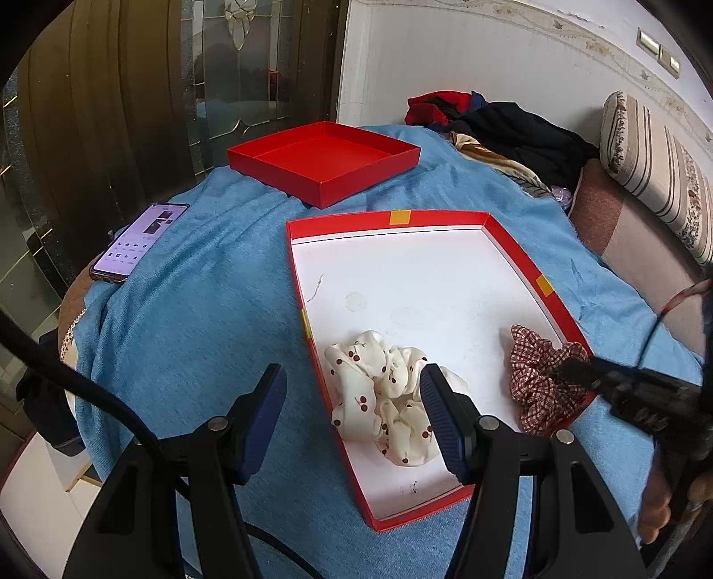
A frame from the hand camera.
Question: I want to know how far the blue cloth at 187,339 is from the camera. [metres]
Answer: ~0.191 metres

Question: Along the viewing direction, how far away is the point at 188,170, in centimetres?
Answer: ~57.7 centimetres

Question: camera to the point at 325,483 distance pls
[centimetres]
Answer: ~14.1 centimetres

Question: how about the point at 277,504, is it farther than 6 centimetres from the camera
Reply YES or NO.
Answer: YES

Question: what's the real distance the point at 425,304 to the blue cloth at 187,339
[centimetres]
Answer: ~20.7 centimetres

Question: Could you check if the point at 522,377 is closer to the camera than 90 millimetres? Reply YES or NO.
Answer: NO

